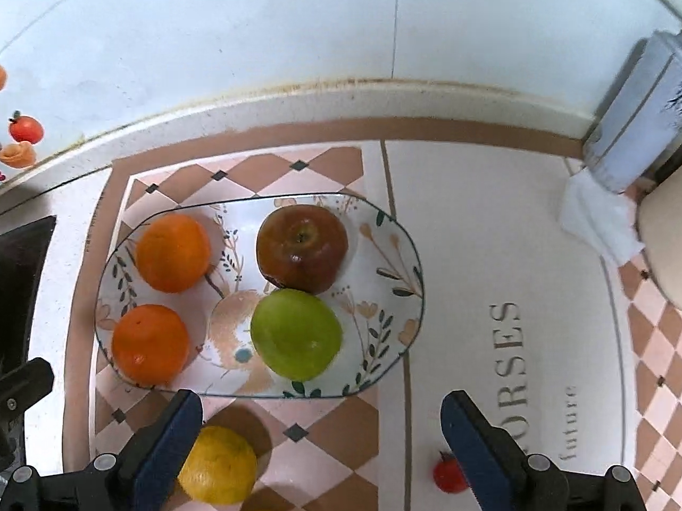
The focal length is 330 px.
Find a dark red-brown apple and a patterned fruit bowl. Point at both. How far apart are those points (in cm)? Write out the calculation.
Dark red-brown apple: at (302, 243), depth ≈ 20.3 cm
Patterned fruit bowl: at (376, 301), depth ≈ 24.3 cm
Gap in the image plane ≈ 6.4 cm
Depth gap = 24.3 - 20.3 = 4.0 cm
Distance = √(gap in the image plane² + depth gap²) = √(6.4² + 4.0²) = 7.5 cm
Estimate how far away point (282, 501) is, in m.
0.22
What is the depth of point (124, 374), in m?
0.20
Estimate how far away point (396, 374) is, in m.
0.24
